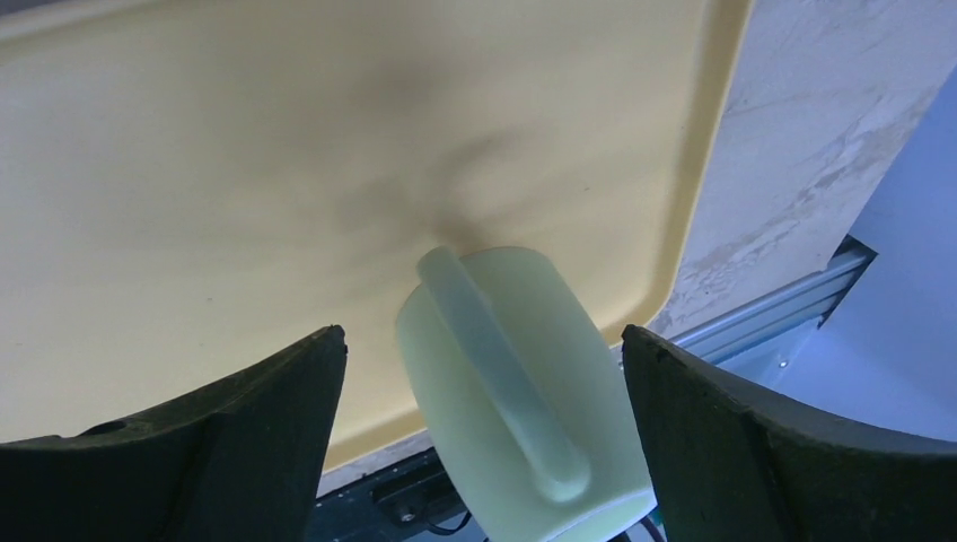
Relative to my fingers, the yellow tray near (254, 143) is on my left.
Measured from the fingertips, the mug near (516, 378) is 1 centimetre away.
